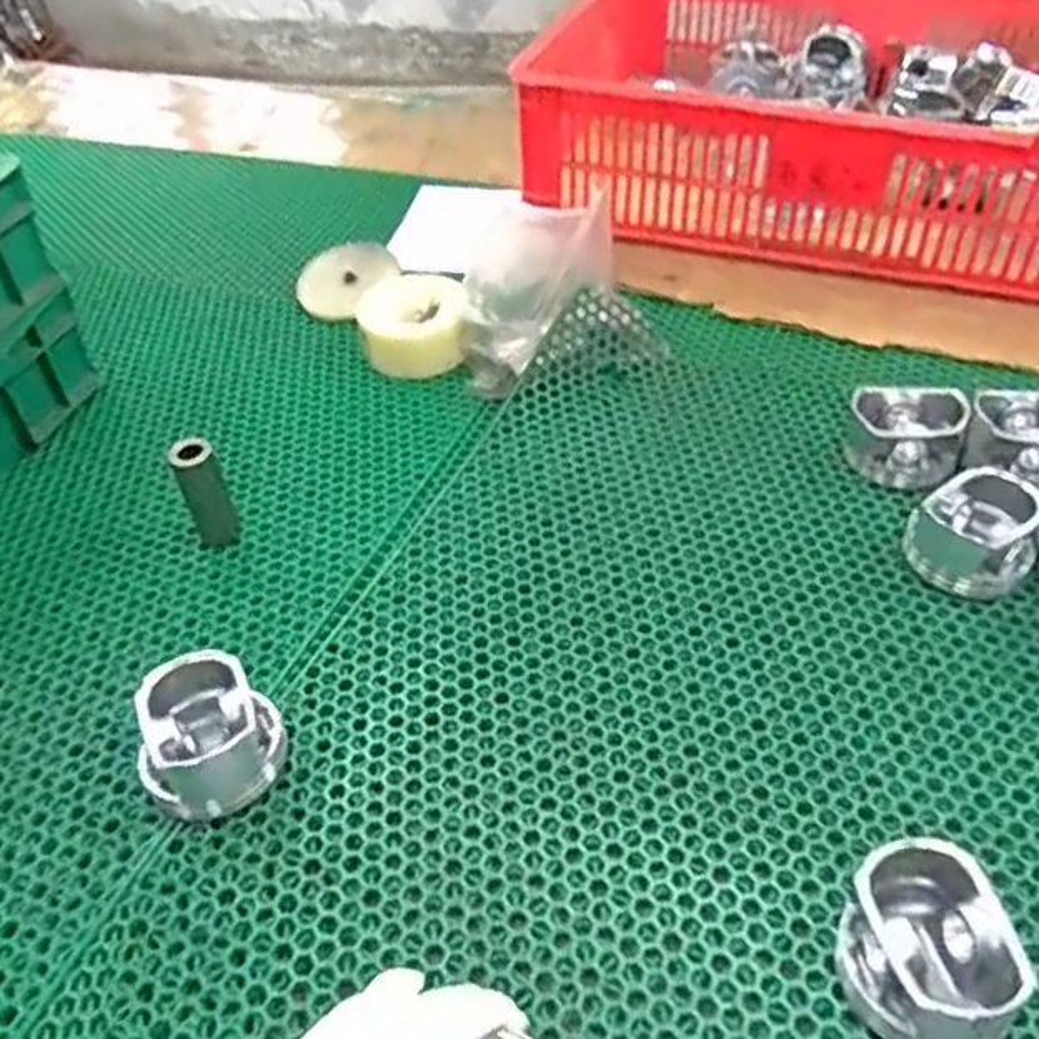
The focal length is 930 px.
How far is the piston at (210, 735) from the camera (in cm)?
50.4
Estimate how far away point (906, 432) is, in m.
0.646
